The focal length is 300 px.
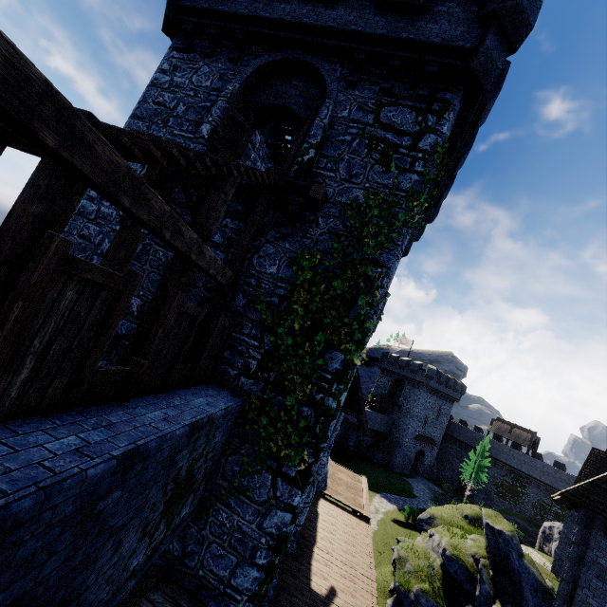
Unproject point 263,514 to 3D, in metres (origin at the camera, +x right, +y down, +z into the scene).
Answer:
(-0.89, 4.66, 6.70)

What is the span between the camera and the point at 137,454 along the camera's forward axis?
325cm

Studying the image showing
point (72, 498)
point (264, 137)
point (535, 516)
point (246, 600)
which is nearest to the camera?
point (72, 498)

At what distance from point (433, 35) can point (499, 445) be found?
59.2 meters

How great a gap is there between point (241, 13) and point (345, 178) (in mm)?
6553

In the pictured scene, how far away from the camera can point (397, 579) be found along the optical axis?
51.5 feet

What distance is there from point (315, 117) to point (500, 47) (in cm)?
507

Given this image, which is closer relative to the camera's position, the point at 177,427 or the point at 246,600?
the point at 177,427

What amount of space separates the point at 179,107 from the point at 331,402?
33.1 feet

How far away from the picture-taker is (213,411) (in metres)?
5.48

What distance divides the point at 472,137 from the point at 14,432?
15694 millimetres

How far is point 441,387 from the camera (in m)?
51.0

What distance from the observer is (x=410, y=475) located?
48062 mm

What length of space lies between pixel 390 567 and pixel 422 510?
16.6m

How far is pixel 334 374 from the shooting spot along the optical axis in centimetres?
710

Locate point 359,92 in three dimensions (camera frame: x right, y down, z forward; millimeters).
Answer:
(1614, -6035, 8680)

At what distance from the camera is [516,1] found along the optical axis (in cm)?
765

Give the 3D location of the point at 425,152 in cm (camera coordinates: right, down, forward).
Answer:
(319, -396, 794)

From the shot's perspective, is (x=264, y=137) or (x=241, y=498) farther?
(x=264, y=137)

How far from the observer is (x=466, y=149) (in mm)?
12336

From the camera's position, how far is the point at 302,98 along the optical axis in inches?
378

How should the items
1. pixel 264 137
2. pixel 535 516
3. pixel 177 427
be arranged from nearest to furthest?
pixel 177 427
pixel 264 137
pixel 535 516

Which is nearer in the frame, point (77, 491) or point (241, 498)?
point (77, 491)
